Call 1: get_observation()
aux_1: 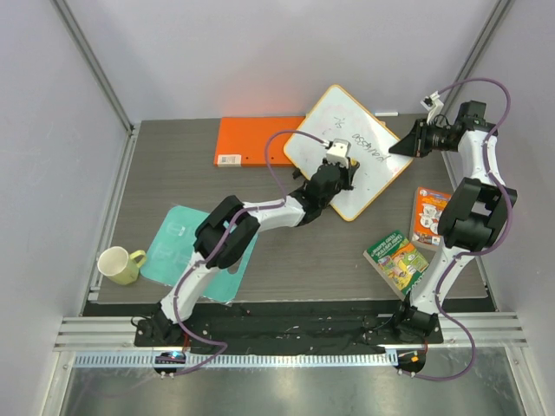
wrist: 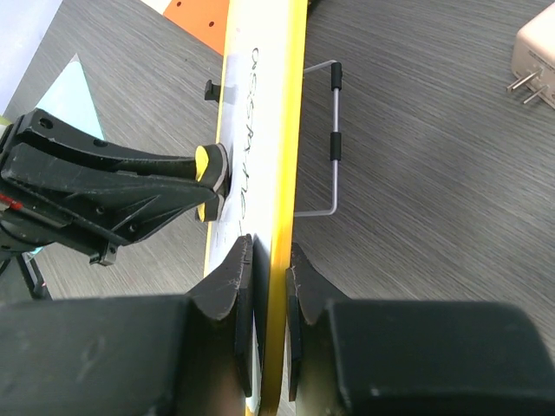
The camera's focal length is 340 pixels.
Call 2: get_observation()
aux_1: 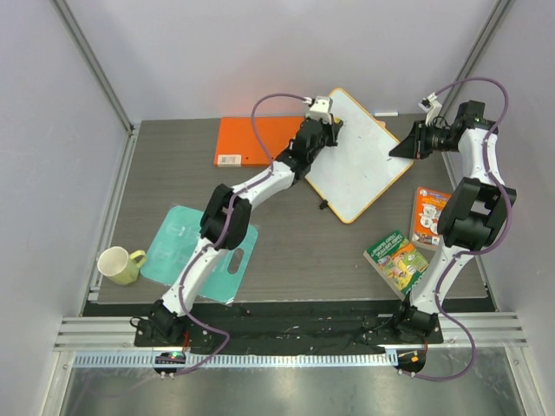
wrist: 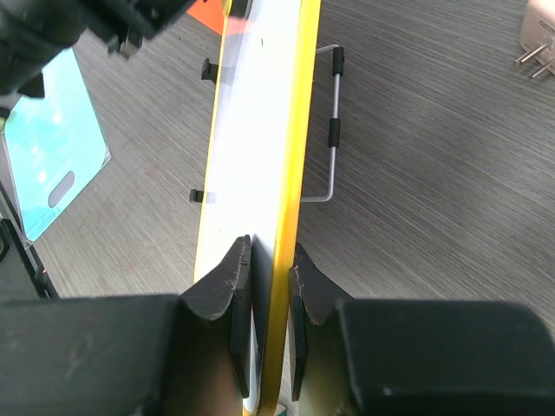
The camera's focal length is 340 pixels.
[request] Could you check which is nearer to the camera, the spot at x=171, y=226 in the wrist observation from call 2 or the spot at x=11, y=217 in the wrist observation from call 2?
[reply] spot at x=171, y=226 in the wrist observation from call 2
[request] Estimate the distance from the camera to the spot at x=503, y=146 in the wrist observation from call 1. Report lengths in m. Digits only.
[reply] 0.268
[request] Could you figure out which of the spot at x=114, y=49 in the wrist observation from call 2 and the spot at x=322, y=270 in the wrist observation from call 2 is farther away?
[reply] spot at x=322, y=270 in the wrist observation from call 2
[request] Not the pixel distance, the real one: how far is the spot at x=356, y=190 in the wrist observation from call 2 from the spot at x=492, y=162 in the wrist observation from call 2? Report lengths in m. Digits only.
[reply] 0.110
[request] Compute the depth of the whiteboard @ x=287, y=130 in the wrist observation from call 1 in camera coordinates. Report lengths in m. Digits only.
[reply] 0.116
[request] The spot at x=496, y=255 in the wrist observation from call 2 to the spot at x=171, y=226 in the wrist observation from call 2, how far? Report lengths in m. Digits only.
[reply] 0.344
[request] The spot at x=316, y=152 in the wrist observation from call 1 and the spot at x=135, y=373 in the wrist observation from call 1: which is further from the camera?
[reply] spot at x=316, y=152 in the wrist observation from call 1
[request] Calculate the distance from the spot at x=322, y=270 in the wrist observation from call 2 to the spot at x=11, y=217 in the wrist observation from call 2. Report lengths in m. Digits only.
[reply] 0.633
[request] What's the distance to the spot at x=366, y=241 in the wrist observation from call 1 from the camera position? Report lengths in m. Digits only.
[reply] 0.310
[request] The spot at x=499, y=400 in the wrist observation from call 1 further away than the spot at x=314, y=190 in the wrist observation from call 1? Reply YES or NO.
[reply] NO.
